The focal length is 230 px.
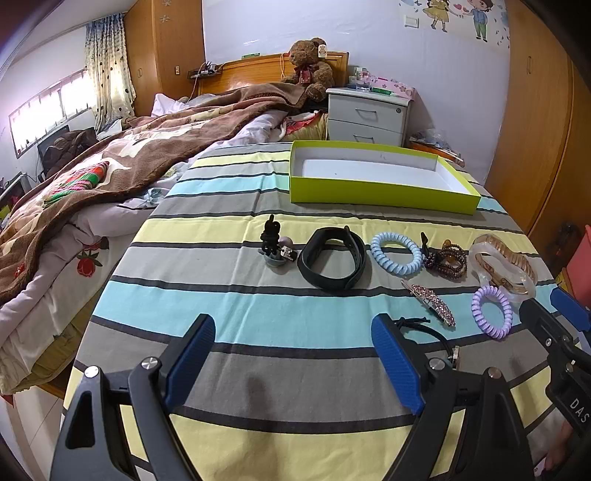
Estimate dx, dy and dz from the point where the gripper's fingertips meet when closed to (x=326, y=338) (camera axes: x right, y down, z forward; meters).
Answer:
(0.024, 0.024, 0.020)

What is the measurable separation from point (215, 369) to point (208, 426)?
0.133ft

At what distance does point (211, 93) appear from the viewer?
164.3 cm

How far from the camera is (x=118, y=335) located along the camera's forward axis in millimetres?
144

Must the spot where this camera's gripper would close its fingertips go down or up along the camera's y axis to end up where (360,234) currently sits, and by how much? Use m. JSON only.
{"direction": "up", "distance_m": 0.056}

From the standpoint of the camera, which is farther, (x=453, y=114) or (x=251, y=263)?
(x=453, y=114)

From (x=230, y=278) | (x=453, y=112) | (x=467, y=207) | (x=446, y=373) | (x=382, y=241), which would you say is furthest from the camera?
(x=453, y=112)

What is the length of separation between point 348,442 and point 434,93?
1.609m

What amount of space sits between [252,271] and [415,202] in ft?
0.713

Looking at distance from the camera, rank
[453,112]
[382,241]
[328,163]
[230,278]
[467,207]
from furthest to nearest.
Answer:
[453,112]
[328,163]
[467,207]
[382,241]
[230,278]

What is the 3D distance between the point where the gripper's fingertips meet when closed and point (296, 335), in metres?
0.031

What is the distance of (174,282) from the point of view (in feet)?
0.612

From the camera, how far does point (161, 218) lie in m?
0.258

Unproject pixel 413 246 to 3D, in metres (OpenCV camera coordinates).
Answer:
(0.122, -0.008, 0.204)

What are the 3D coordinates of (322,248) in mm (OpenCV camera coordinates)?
(28, -6, 209)

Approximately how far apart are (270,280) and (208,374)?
0.091 metres

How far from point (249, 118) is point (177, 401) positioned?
0.907 meters

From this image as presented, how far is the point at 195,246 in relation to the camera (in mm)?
219

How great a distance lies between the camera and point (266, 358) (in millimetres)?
140

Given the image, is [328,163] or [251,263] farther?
[328,163]

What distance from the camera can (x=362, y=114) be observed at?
2.956ft

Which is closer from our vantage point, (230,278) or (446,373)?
(446,373)

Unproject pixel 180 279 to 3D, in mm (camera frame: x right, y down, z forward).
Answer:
(-102, 22, 190)

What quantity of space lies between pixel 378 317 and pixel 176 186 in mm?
344

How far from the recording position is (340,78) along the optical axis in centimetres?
109.2

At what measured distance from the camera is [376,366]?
13.3 cm

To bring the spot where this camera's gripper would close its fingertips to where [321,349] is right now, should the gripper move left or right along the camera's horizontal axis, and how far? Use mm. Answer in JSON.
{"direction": "right", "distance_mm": 20}
